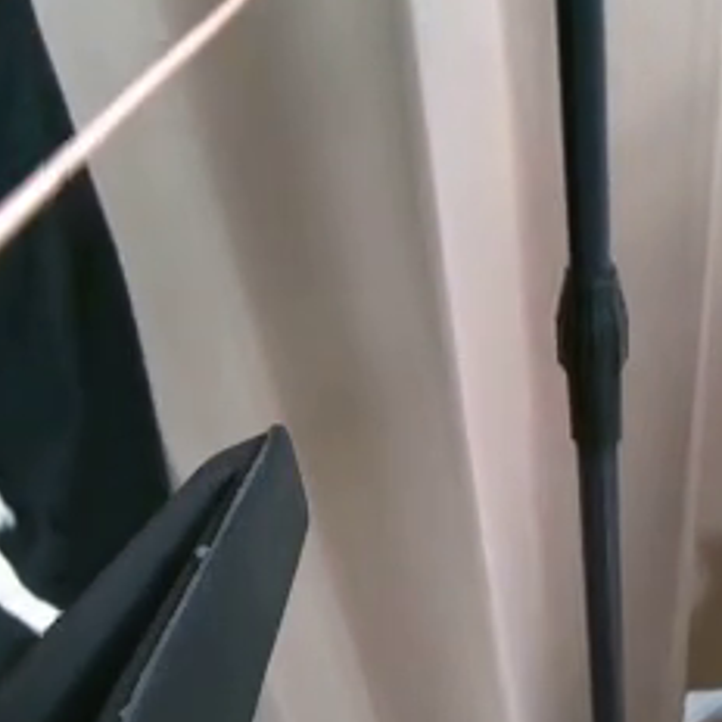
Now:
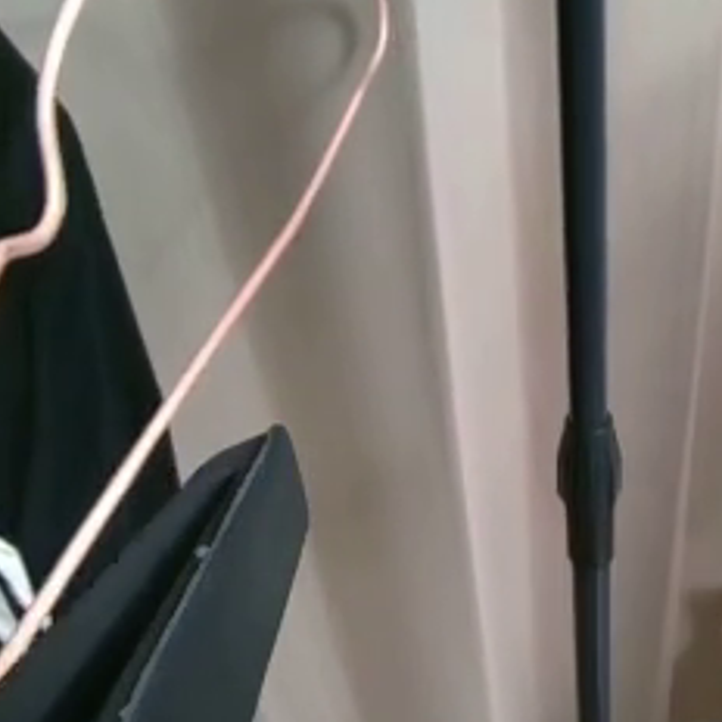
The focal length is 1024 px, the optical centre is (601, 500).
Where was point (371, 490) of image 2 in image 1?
[362, 405]
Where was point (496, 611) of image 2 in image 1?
[500, 544]
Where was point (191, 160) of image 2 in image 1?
[149, 15]
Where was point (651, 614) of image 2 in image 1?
[666, 555]
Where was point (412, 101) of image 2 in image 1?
out of view
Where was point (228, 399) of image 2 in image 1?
[201, 294]
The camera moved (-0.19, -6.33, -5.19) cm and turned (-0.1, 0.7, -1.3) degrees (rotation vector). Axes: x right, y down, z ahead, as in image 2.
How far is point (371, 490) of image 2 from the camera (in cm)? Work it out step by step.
Same point in image 1: (362, 405)
Lens distortion: small
With the camera's turn undone = (362, 405) rotated by (0.1, -0.7, 1.3) degrees = (351, 397)
Parallax in y = 397 - 490 = -93 px
Pixels from centre = 397 - 500 = -103 px
Depth = (focal length * move down - pixels from centre * move ahead) / parallax = (1024 * (-6.33) - (-103) * (-5.19)) / (-93) = (-6481.92 - 534.57) / (-93) = -7016.49 / (-93) = 75.4 cm
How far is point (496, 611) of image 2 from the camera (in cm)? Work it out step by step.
Same point in image 1: (500, 544)
Lens distortion: small
With the camera's turn undone = (500, 544) rotated by (0.1, -0.7, 1.3) degrees = (486, 540)
Parallax in y = 540 - 611 = -71 px
Pixels from centre = 540 - 500 = 40 px
Depth = (focal length * move down - pixels from centre * move ahead) / parallax = (1024 * (-6.33) - 40 * (-5.19)) / (-71) = (-6481.92 - (-207.6)) / (-71) = -6274.32 / (-71) = 88.4 cm
